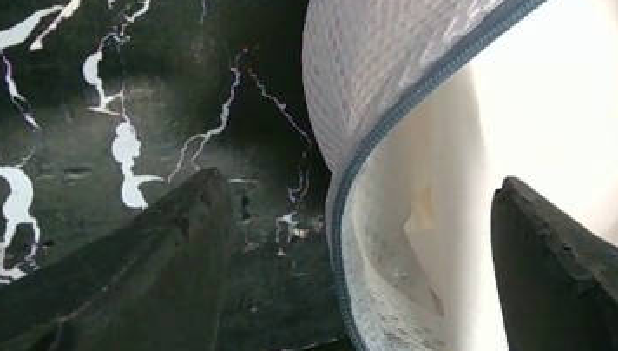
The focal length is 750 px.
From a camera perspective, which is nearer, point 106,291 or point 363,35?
point 106,291

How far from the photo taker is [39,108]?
0.223 metres

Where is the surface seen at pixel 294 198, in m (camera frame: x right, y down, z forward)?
(-0.005, 0.008, 0.266)

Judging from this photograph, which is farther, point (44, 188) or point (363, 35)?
point (44, 188)

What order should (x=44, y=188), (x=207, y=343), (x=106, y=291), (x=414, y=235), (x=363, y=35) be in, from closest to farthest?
1. (x=106, y=291)
2. (x=207, y=343)
3. (x=363, y=35)
4. (x=414, y=235)
5. (x=44, y=188)

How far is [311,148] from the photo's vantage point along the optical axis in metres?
0.261

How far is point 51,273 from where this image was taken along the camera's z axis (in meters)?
0.097

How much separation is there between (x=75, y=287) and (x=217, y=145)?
160 mm

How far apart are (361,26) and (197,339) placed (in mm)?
84

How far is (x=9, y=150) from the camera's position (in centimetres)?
22.5

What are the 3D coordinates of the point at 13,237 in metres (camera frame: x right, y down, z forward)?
(-0.088, 0.018, 0.235)

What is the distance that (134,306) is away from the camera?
92mm

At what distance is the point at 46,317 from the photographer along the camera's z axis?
80mm

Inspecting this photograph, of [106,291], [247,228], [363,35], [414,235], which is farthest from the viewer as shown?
[247,228]

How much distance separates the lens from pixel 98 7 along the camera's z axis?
218mm

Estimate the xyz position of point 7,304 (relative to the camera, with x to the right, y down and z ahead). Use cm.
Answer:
(-3.3, 1.4, 8.7)

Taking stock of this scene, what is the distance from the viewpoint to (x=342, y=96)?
178 millimetres

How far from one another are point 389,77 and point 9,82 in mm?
118

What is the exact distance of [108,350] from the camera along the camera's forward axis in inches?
3.31

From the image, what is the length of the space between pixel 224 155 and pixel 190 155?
12 millimetres

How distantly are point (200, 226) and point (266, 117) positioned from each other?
0.130 meters

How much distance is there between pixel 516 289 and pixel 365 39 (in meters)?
0.072

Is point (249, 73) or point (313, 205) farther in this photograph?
point (313, 205)
